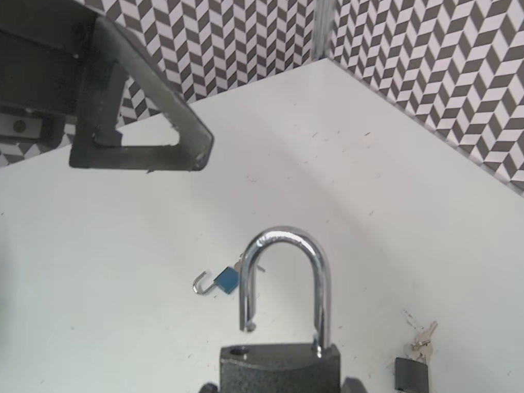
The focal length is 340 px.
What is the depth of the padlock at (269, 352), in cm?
8.9
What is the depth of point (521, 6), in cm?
46.1
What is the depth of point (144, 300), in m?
0.393
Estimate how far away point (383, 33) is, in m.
0.661
